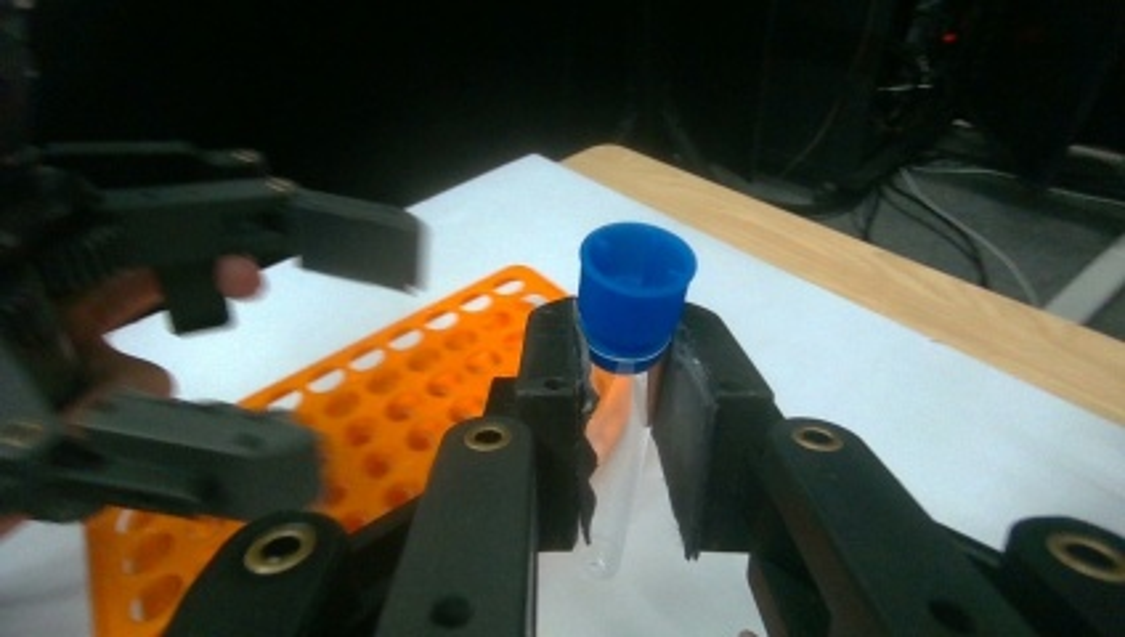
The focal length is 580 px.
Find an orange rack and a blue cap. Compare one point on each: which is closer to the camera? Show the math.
Orange rack: at (399, 386), depth ≈ 28.4 cm
Blue cap: at (638, 258), depth ≈ 7.4 cm
Compare the depths: 7.4 < 28.4
Closer: blue cap
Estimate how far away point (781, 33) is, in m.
1.30
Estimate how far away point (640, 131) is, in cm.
152.6
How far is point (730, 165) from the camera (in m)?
1.51
